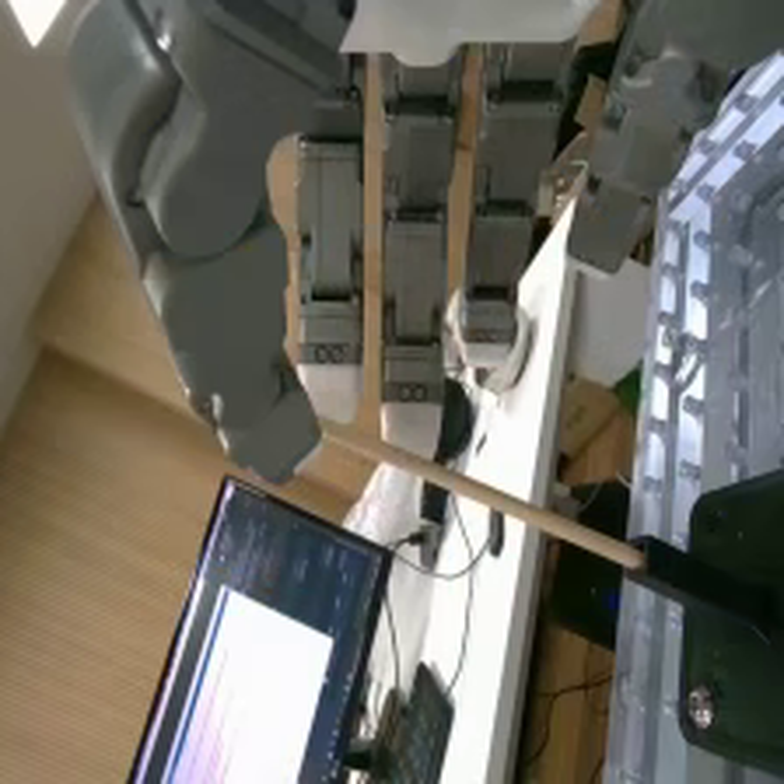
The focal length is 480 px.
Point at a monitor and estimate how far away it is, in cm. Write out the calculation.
Pixel: (264, 680)
Edge pixels: (179, 630), (360, 687)
Span in pixels = √((360 − 179)² + (687 − 630)²) = 190 px
True span ≈ 31.7 cm
Depth = focal length × true span ÷ span in pixels = 480 × 31.7 ÷ 190 = 80.1 cm
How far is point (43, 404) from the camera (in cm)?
243.8
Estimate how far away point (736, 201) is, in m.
0.240
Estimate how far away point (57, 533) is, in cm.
232.3
